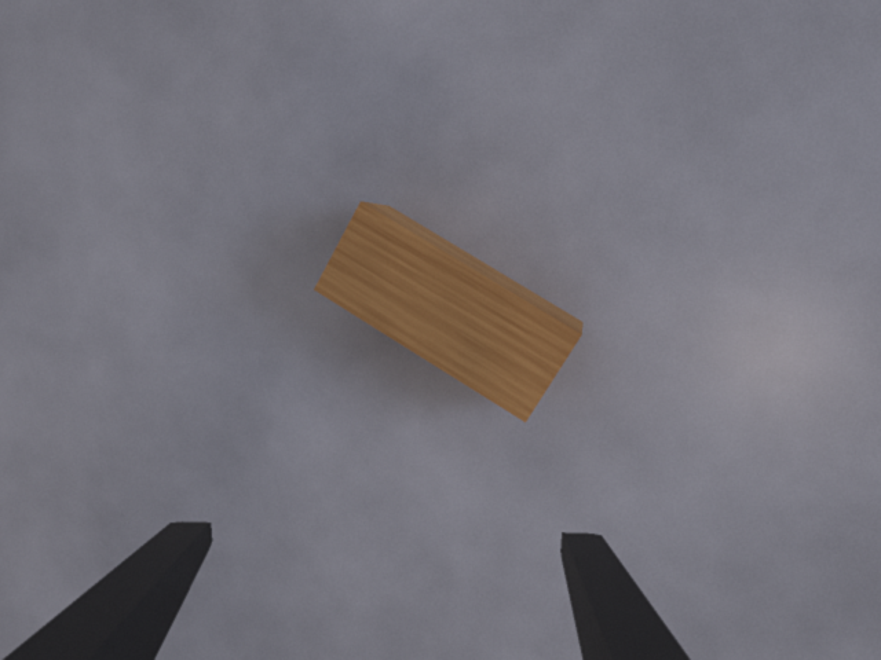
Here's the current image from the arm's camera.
- how far forward along the gripper's axis is the block at 449,307 relative to the finger tips
[cm]
- 10.7 cm
- Does the end effector need a leftward or rightward shift to align with the block at 449,307?
- right
- If the hand keeps moving straight where it points, how far until the fingertips are level with point 587,352? [cm]
- 12.9 cm
- How far from the tips of my gripper is point 698,653? [cm]
- 18.5 cm
